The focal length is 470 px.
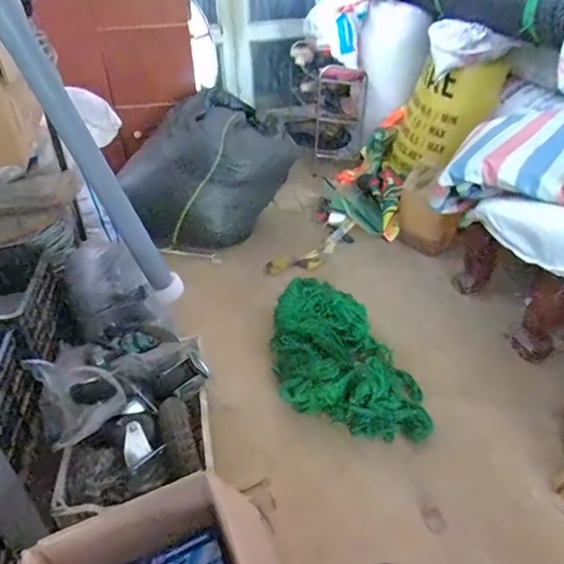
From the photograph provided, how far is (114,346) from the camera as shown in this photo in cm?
120.1

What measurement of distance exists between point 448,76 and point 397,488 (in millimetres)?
1642

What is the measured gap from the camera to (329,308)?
59.09 inches

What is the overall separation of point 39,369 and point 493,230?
1.281 m

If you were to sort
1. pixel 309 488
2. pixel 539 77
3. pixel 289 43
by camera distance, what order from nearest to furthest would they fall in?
pixel 309 488 < pixel 539 77 < pixel 289 43

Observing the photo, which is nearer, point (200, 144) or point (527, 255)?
point (527, 255)

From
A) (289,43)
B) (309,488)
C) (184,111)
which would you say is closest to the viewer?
(309,488)

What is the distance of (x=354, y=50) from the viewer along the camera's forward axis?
2287mm

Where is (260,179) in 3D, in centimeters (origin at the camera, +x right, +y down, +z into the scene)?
(-9.5, -45.1, 206.6)

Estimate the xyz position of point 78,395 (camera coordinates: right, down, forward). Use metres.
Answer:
(-0.463, 0.257, 1.070)

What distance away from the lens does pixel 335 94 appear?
2.322m

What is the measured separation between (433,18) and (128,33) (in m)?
1.420

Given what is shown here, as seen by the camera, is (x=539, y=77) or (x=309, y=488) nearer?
(x=309, y=488)

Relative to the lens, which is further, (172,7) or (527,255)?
(172,7)

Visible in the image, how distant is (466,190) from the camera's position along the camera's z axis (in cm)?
147.0

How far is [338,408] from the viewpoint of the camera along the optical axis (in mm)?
1292

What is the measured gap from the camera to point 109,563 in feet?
2.135

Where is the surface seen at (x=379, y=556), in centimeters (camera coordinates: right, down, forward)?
(23.2, 65.1, 111.9)

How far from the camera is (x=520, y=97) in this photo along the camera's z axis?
197.2 centimetres

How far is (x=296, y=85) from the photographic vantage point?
2.705m

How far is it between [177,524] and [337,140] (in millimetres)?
2133

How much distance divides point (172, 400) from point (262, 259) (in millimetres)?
1086

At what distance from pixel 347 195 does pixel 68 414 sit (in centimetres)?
160.7
